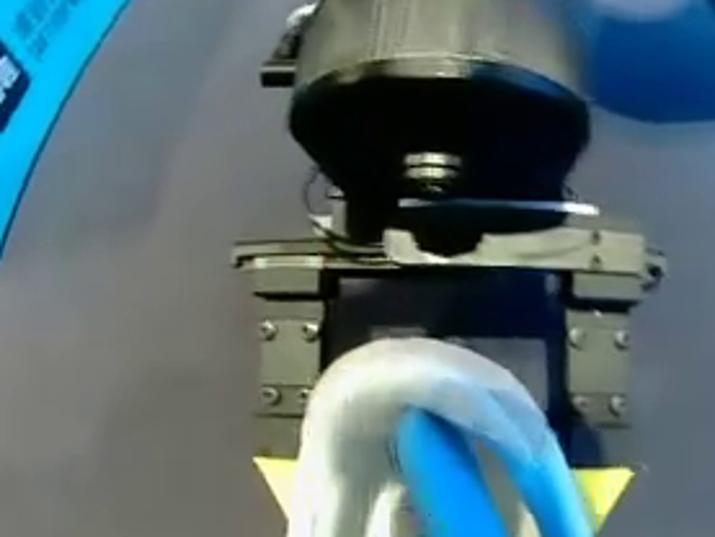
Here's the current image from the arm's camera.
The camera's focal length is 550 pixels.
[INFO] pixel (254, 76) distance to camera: 0.343 metres
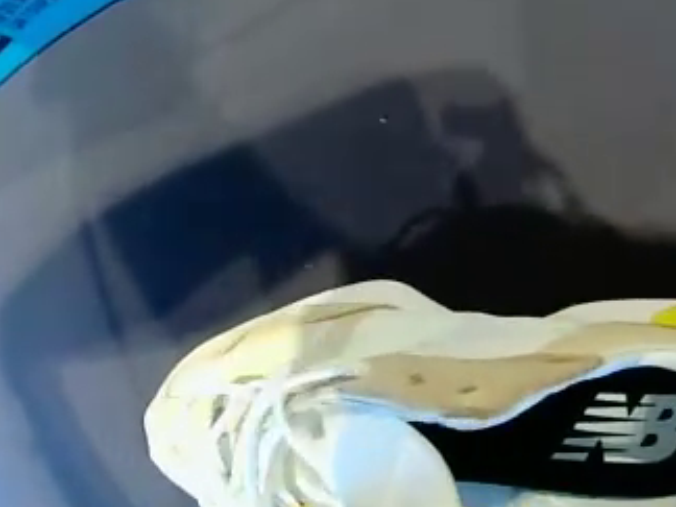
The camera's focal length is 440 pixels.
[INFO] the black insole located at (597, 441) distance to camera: 0.138 metres
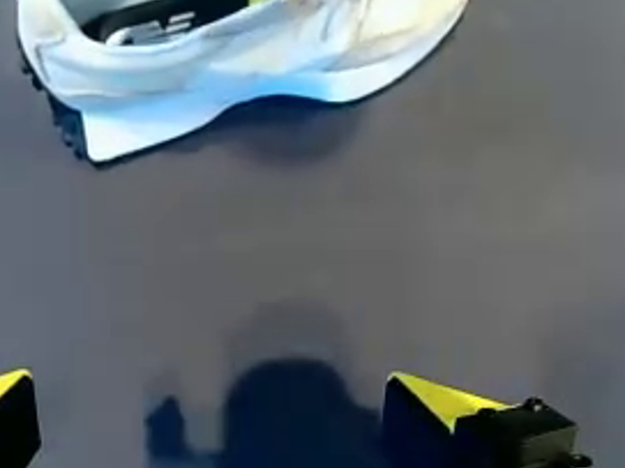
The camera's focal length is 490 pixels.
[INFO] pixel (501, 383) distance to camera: 0.259 metres
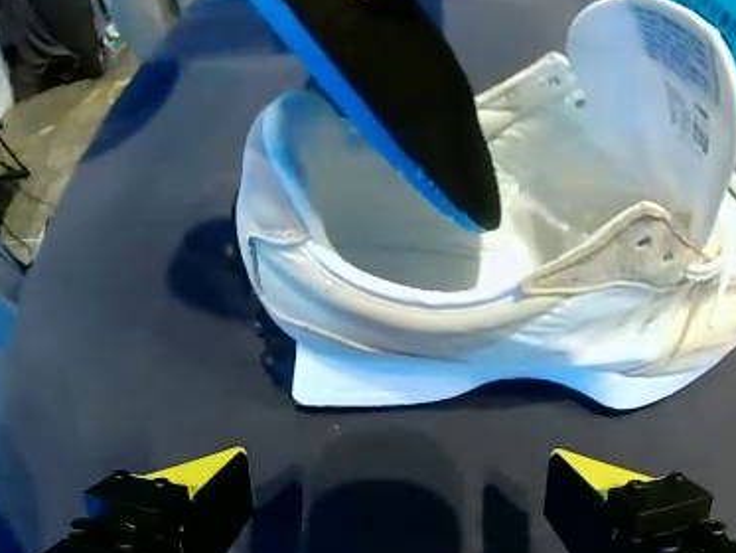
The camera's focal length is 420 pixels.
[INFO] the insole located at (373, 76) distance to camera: 0.087 metres
